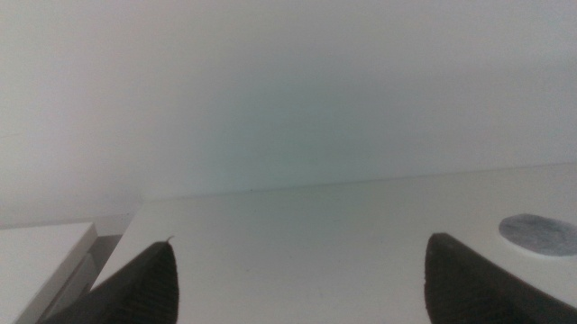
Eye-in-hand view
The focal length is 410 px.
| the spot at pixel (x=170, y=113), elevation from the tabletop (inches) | 5.5 |
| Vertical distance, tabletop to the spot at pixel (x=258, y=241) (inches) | 0.0 |
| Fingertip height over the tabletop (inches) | 8.2 |
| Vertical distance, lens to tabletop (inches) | 11.0 |
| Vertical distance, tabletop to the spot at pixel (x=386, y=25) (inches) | 9.4 |
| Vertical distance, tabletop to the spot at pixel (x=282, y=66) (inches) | 7.7 |
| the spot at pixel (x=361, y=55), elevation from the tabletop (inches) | 7.9 |
